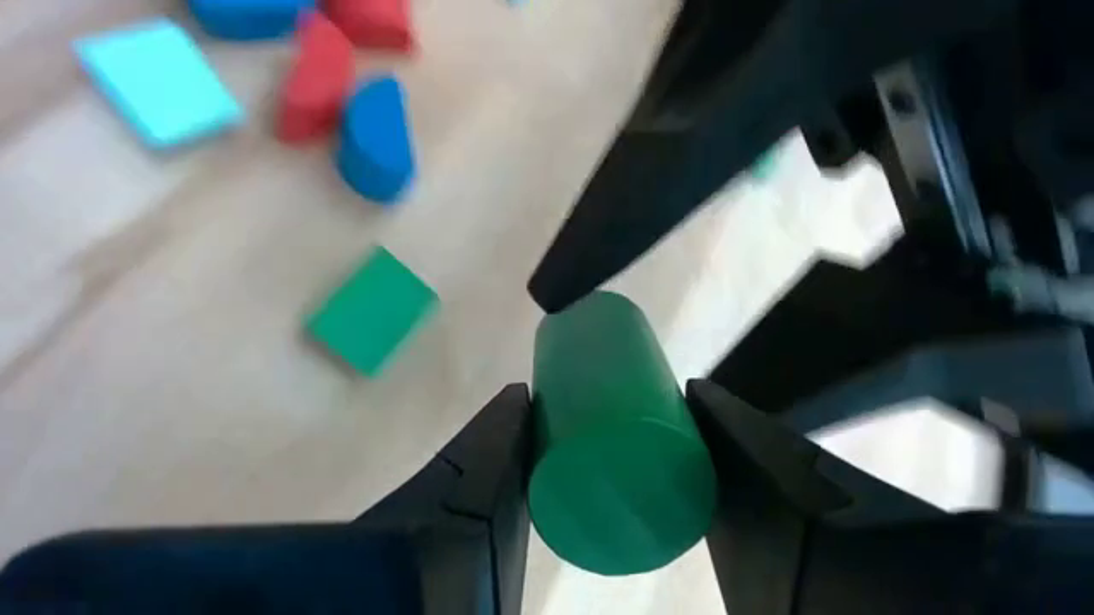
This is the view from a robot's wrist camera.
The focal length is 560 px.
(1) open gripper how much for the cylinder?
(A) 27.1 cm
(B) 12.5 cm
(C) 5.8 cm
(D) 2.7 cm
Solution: D
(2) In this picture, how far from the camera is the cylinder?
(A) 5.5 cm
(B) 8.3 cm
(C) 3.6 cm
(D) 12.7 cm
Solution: B
